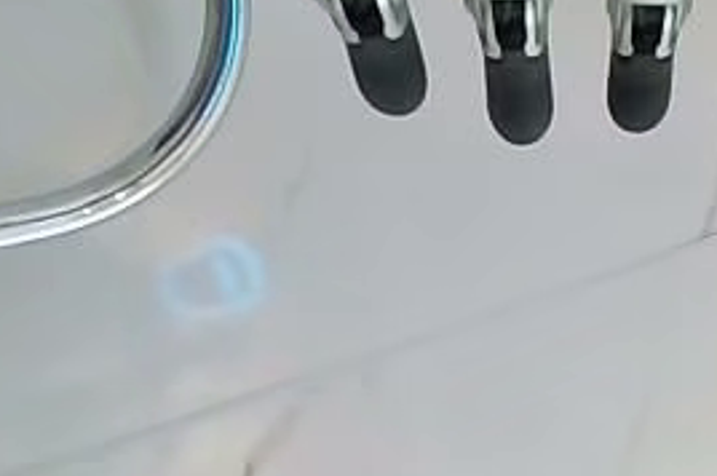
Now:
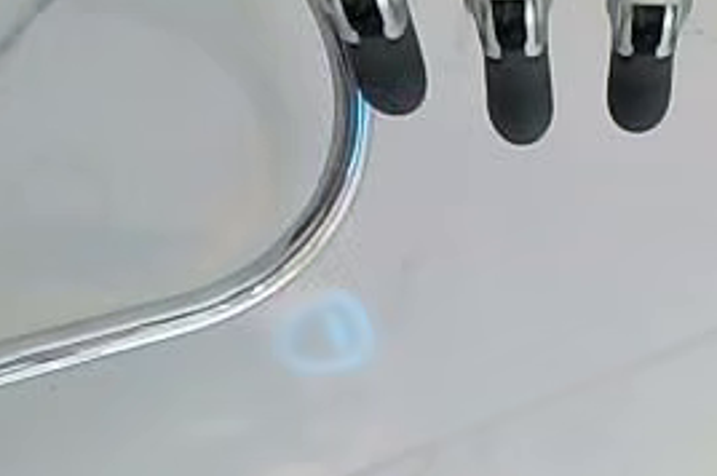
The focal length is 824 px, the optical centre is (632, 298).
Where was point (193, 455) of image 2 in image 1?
[51, 376]
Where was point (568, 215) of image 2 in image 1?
[467, 143]
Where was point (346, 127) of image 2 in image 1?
[218, 35]
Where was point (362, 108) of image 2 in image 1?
[240, 9]
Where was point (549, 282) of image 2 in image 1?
[445, 211]
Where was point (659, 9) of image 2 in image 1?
on the gripper
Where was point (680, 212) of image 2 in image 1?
[583, 147]
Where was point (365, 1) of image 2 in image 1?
on the gripper
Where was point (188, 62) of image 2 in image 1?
out of view
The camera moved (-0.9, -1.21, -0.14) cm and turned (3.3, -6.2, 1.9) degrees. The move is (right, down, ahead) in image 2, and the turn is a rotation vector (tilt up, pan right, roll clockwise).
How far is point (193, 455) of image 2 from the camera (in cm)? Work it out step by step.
Match in image 1: (51, 376)
Lens distortion: small
Corrected for the turn = (51, 376) rotated by (-3.3, 6.2, -1.9) degrees = (175, 434)
Parallax in y = 434 - 455 = -21 px
Pixels from centre = 434 - 298 = 136 px
Depth = (focal length × move down - pixels from centre × move ahead) / parallax = (824 × (-1.21) - 136 × (-0.14)) / (-21) = (-997.04 - (-19.04)) / (-21) = -978 / (-21) = 46.6 cm
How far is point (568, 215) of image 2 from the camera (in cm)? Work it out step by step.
Match in image 1: (467, 143)
Lens distortion: small
Corrected for the turn = (467, 143) rotated by (-3.3, 6.2, -1.9) degrees = (555, 198)
Parallax in y = 198 - 215 = -17 px
Pixels from centre = 198 - 298 = -100 px
Depth = (focal length × move down - pixels from centre × move ahead) / parallax = (824 × (-1.21) - (-100) × (-0.14)) / (-17) = (-997.04 - 14) / (-17) = -1011.04 / (-17) = 59.5 cm
